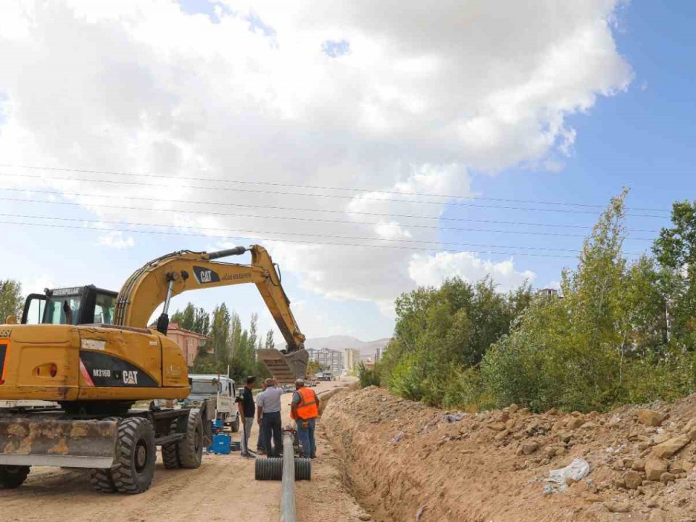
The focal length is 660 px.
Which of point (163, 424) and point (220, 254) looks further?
point (220, 254)

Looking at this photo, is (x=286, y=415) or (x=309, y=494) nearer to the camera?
(x=309, y=494)

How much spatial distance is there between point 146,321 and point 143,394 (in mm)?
2363

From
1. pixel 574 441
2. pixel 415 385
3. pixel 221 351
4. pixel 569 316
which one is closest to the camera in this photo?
pixel 574 441

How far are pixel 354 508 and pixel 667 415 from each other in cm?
504

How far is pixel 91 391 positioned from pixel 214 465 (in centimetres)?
504

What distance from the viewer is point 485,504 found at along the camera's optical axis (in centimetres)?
999

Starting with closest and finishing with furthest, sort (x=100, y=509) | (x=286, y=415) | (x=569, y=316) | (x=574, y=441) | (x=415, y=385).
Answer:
(x=100, y=509), (x=574, y=441), (x=569, y=316), (x=415, y=385), (x=286, y=415)

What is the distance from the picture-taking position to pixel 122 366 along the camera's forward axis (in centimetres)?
1036

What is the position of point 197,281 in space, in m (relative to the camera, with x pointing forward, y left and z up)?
(14.74, 3.35, -0.46)

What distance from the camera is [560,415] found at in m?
13.2

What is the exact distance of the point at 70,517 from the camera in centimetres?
848

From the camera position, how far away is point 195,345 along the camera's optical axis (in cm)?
6412

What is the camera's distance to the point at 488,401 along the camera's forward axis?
1785 centimetres

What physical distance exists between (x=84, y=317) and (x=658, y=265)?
488 inches

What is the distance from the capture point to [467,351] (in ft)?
90.2

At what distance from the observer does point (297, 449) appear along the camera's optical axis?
1520cm

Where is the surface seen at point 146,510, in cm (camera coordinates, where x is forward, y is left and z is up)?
(899, 273, -339)

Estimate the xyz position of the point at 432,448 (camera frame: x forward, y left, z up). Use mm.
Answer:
(14532, -1846, -4100)

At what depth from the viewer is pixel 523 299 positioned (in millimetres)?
30400

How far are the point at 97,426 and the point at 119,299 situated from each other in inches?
138

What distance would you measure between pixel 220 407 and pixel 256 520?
13.6 meters

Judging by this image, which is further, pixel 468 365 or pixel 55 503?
pixel 468 365
